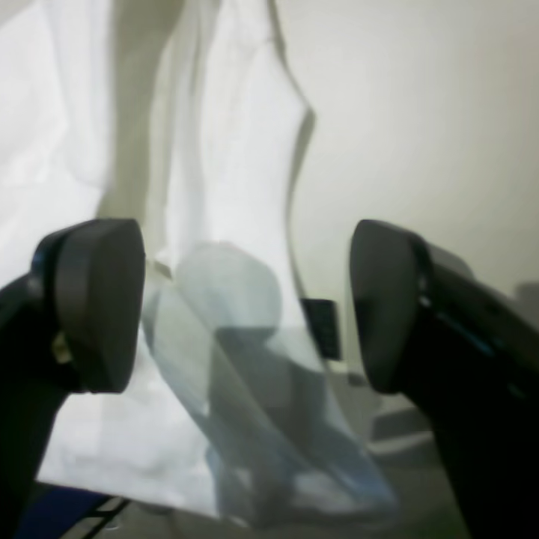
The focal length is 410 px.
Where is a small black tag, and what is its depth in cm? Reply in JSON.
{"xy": [318, 308], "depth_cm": 13.2}
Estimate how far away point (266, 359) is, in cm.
12.0
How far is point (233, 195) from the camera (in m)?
0.141
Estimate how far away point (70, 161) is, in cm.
13.3
